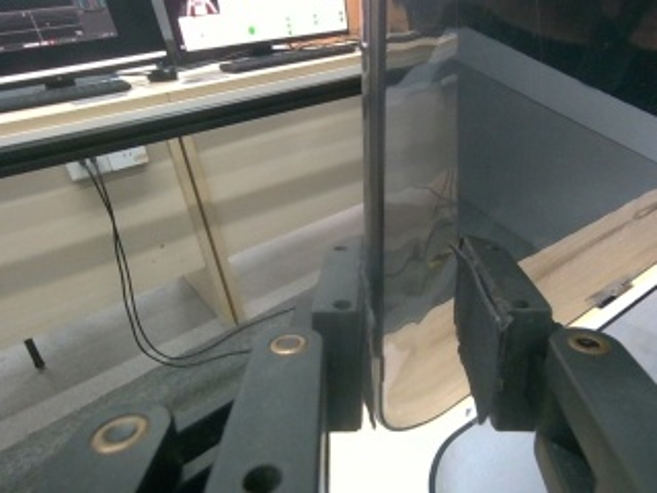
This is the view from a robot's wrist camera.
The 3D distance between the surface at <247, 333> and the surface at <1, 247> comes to 0.66 m.
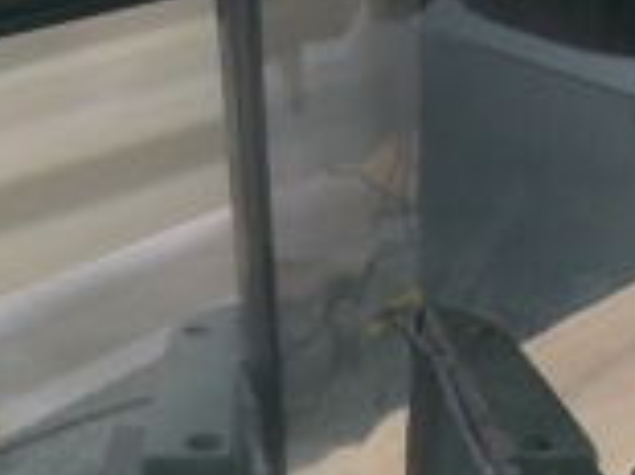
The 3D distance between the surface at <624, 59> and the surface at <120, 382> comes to 1.48 m.
